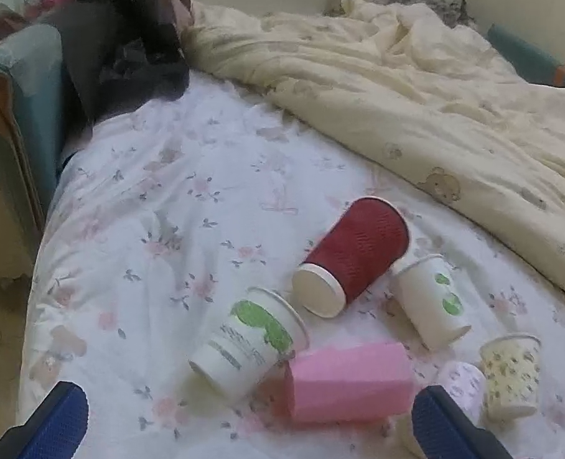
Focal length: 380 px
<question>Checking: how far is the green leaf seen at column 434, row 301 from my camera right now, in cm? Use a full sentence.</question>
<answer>In camera coordinates, the green leaf seen at column 434, row 301 has a depth of 35.0 cm.</answer>
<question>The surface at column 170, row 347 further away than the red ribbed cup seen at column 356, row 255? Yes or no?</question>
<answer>No.</answer>
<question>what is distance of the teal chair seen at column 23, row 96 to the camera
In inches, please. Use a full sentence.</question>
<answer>In camera coordinates, the teal chair seen at column 23, row 96 has a depth of 13.8 in.</answer>
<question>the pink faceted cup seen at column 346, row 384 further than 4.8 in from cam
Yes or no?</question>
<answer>Yes.</answer>
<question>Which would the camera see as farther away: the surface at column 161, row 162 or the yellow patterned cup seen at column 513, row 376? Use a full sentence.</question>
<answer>Of the pair the surface at column 161, row 162 and the yellow patterned cup seen at column 513, row 376, the one farther out is the surface at column 161, row 162.</answer>
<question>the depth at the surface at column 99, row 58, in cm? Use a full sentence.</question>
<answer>Along the camera's viewing axis, the surface at column 99, row 58 is 63.7 cm out.</answer>
